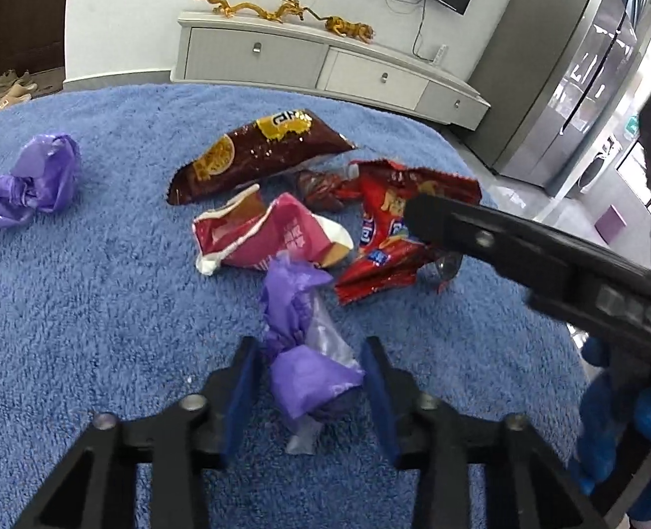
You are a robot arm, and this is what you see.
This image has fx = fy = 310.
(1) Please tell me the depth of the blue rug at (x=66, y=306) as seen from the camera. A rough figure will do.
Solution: approximately 0.10 m
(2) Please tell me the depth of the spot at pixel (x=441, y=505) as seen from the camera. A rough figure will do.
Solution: approximately 0.04 m
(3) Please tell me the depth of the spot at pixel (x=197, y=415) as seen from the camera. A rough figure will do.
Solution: approximately 0.07 m
